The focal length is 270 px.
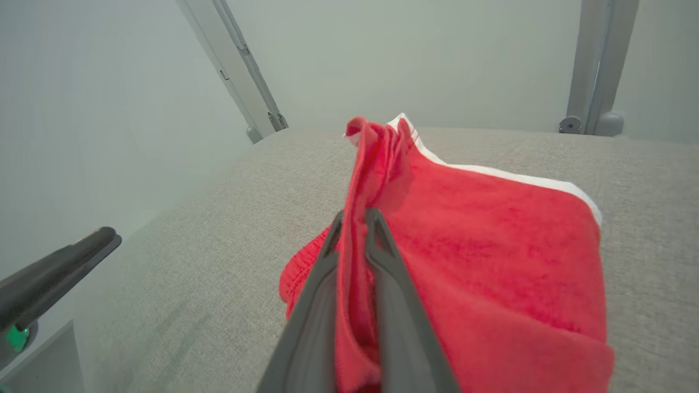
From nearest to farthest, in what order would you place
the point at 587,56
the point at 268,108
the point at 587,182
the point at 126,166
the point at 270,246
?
1. the point at 587,182
2. the point at 270,246
3. the point at 587,56
4. the point at 126,166
5. the point at 268,108

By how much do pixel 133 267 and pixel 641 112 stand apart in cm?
77.1

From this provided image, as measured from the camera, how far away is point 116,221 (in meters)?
0.740

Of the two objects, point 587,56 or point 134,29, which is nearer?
point 587,56

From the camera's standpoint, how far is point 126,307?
28.4cm

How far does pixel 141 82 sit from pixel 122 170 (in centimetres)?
25.0

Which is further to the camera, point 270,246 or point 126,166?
point 126,166

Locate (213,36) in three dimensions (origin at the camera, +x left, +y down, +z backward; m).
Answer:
(0.426, -0.503, -0.838)

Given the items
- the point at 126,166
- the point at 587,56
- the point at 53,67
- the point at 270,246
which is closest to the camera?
the point at 270,246

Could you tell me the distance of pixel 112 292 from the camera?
0.314 metres

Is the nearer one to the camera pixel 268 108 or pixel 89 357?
pixel 89 357

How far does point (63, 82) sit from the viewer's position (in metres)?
0.584

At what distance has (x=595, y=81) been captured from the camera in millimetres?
413

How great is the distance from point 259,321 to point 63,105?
76.1 centimetres

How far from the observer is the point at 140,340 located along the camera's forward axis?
0.239 metres

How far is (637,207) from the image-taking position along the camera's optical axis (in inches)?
6.99

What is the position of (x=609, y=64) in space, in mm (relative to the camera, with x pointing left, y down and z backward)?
(-397, -200, -389)

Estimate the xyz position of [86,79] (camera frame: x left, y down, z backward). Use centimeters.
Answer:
(63.7, -28.1, -62.5)

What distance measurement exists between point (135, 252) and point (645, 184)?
552mm

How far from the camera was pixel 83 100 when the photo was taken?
624 mm

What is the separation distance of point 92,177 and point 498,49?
96.7 cm

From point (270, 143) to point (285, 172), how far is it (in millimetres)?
150

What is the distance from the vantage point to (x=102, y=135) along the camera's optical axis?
26.45 inches
